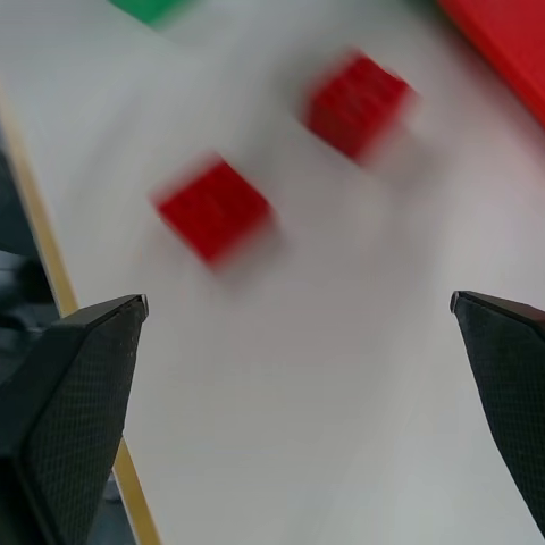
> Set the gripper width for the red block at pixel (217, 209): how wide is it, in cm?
3.0cm
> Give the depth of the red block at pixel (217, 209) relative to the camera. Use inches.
6.3in
